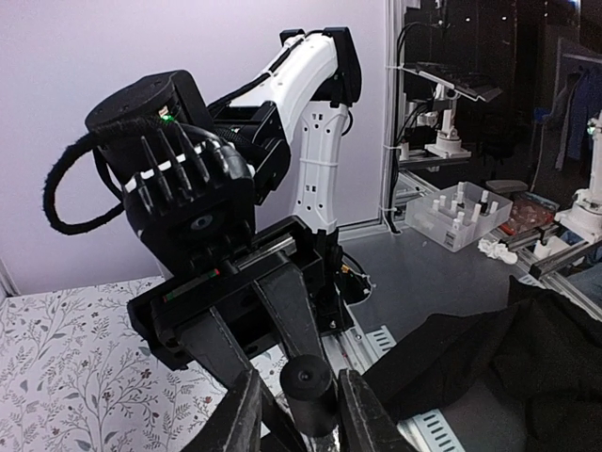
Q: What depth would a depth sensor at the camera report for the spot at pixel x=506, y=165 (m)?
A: 2.701 m
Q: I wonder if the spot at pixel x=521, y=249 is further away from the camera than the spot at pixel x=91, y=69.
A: yes
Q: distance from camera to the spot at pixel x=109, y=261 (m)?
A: 0.653 m
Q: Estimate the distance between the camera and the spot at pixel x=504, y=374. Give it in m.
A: 0.333 m
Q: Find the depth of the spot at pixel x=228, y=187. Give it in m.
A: 0.081 m
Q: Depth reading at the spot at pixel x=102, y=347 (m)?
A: 0.461 m
